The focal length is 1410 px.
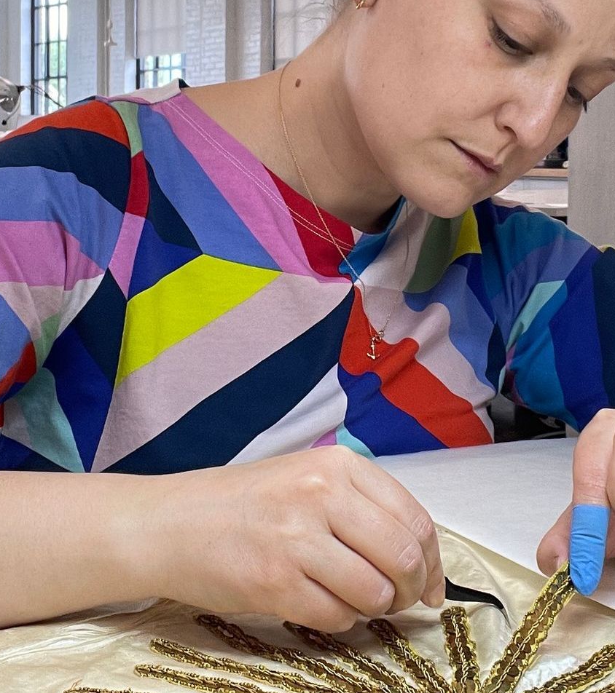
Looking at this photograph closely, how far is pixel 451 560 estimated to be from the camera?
88 cm

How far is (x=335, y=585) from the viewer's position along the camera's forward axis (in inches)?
27.8

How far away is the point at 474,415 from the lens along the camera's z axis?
1.23m

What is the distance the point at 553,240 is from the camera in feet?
4.16

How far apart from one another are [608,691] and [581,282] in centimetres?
61

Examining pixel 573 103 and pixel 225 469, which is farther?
pixel 573 103

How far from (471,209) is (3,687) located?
0.66 metres

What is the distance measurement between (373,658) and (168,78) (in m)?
15.3

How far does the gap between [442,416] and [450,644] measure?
0.46 meters

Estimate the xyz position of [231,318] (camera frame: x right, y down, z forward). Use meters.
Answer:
(-0.06, -0.02, 1.08)

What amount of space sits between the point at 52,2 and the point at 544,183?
10.8 metres

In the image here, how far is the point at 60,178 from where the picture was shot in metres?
1.00

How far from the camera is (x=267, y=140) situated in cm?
116

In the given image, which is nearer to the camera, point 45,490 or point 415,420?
point 45,490

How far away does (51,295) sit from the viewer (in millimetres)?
980

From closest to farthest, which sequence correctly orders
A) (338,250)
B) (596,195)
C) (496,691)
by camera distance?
(496,691) < (338,250) < (596,195)

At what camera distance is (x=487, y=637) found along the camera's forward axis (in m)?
0.78

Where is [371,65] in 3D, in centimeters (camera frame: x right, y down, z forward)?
(5, -21, 103)

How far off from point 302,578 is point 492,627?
0.14m

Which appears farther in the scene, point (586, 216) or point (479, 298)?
point (586, 216)

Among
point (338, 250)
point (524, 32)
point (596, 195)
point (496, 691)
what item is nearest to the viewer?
point (496, 691)

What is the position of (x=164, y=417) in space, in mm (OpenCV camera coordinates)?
(-107, 53, 1070)

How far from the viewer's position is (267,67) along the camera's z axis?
1374 cm
